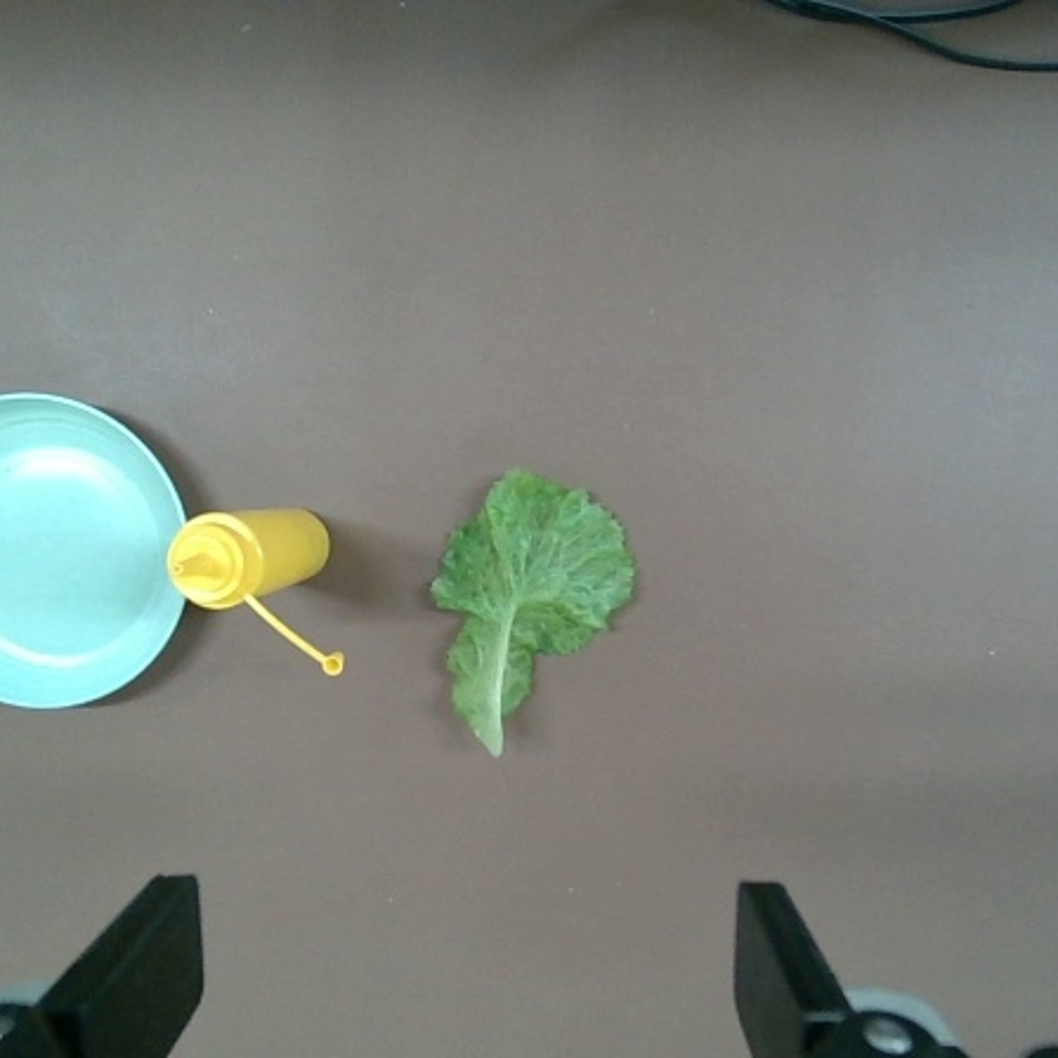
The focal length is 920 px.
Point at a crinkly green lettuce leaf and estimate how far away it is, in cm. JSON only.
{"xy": [525, 584], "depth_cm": 57.0}
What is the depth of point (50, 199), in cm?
57.3
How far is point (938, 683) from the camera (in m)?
0.59
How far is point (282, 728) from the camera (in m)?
0.60
